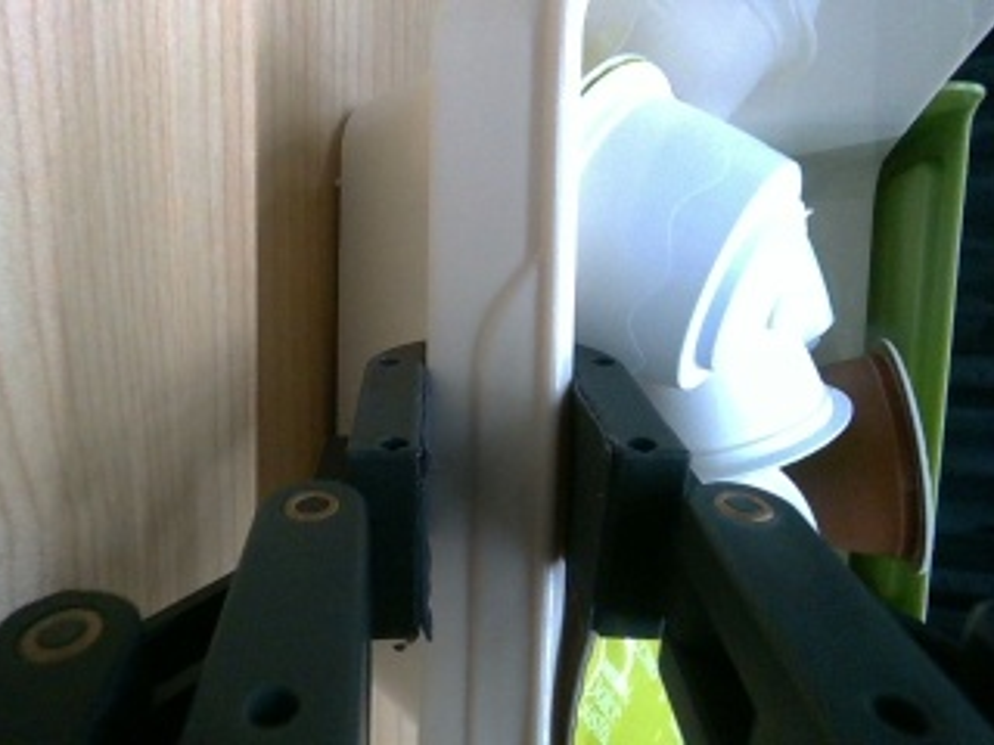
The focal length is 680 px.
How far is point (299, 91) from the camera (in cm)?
12.7
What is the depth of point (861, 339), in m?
0.182
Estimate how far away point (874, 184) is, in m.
0.176
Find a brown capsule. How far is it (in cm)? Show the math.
Position in the image: (877, 467)
Edges: (855, 358), (855, 550)
Span in pixels = 550 − 358 = 192 px
Actual span ≈ 5.2 cm
Distance from the camera = focal length × actual span / span in pixels = 680 × 5.2 / 192 = 18.4 cm
